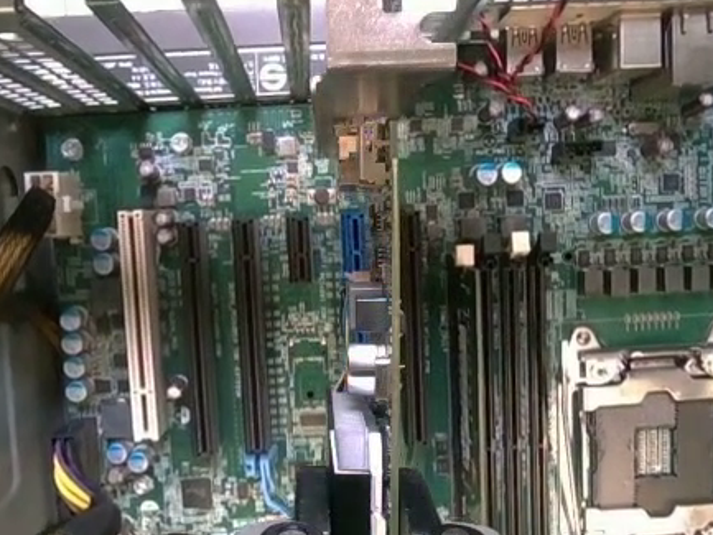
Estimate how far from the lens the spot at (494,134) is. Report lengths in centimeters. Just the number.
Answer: 25.0
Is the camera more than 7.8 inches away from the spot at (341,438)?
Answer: No.
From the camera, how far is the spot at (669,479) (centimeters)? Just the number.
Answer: 26.1
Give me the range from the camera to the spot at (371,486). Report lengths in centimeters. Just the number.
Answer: 14.3
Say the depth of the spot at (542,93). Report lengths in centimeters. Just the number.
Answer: 24.8
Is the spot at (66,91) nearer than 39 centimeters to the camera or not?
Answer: Yes.
